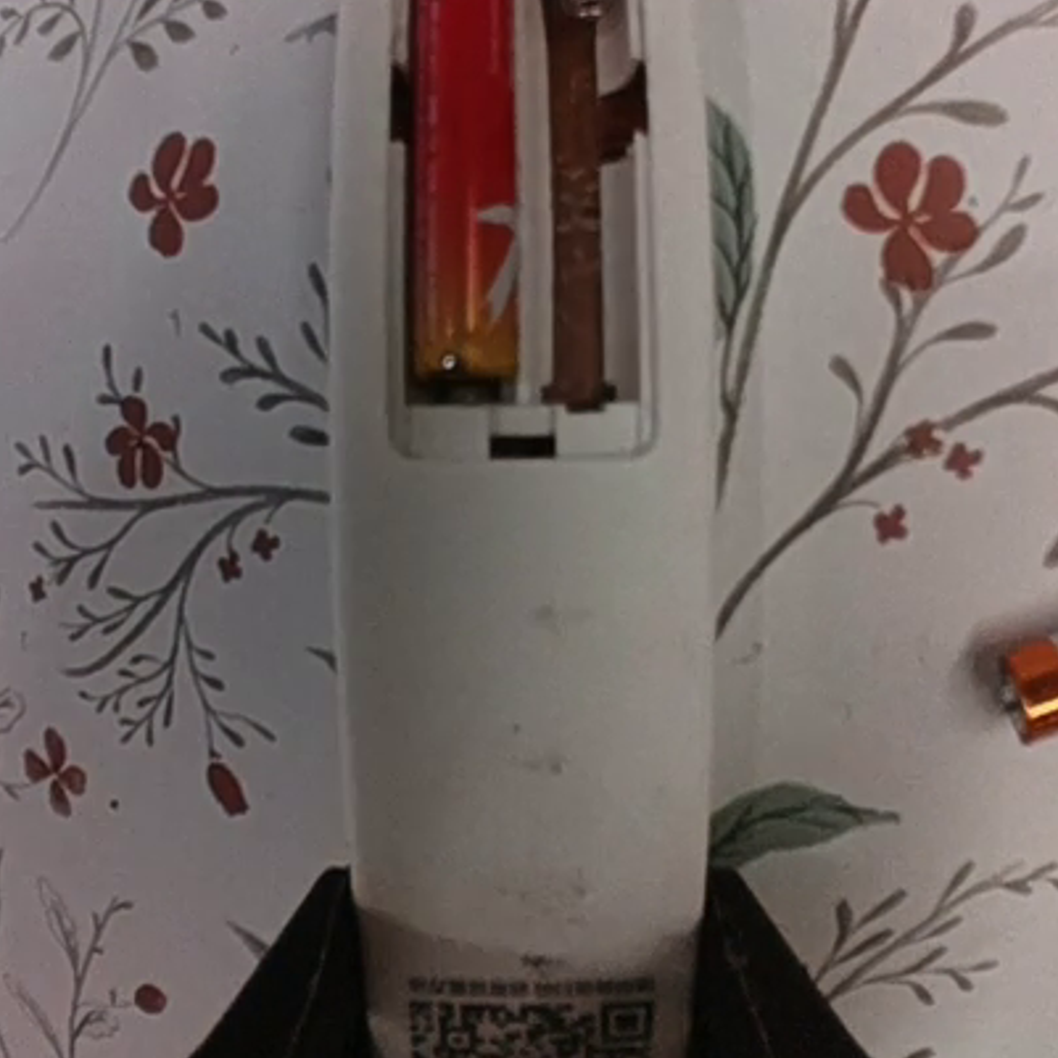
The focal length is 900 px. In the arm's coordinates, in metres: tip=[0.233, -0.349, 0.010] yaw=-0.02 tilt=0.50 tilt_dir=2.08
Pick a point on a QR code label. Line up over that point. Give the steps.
QR code label: pixel (478, 1048)
Spot straight below the gripper: (551, 874)
Gap right in the image ≈ 0.005 m (measured parallel to the ground, though from here the point appears left of the landing spot)
Gap up in the image ≈ 0.005 m (measured parallel to the ground, though from here the point appears below the landing spot)
Image right, in the arm's axes = (cos(yaw), sin(yaw)) = (cos(-0.02), sin(-0.02)) = (1.000, -0.020)
Image up, in the arm's axes = (-sin(yaw), cos(yaw)) = (0.020, 1.000)
Move = gap right × image right + gap up × image up = 0.005 × (1.000, -0.020) + 0.005 × (0.020, 1.000) = (0.005, 0.005) m
Goal = tip + move = (0.233, -0.349) + (0.005, 0.005) = (0.238, -0.344) m
Distance to move = √(0.005² + 0.005²) = 0.007 m
Lined up already (within 0.02 m)? 0.007 < 0.02, so yes
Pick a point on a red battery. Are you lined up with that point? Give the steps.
Red battery: pixel (463, 262)
Spot straight below the gripper: (551, 874)
Gap right in the image ≈ -0.002 m
Gap up in the image ≈ 0.069 m
Image right, in the arm's axes = (cos(yaw), sin(yaw)) = (cos(-0.02), sin(-0.02)) = (1.000, -0.020)
Image up, in the arm's axes = (-sin(yaw), cos(yaw)) = (0.020, 1.000)
Move = gap right × image right + gap up × image up = -0.002 × (1.000, -0.020) + 0.069 × (0.020, 1.000) = (-0.001, 0.069) m
Goal = tip + move = (0.233, -0.349) + (-0.001, 0.069) = (0.232, -0.280) m
Distance to move = √((-0.001)² + 0.069²) = 0.069 m
Lined up (within 0.02 m)? 0.069 ≥ 0.02, so no
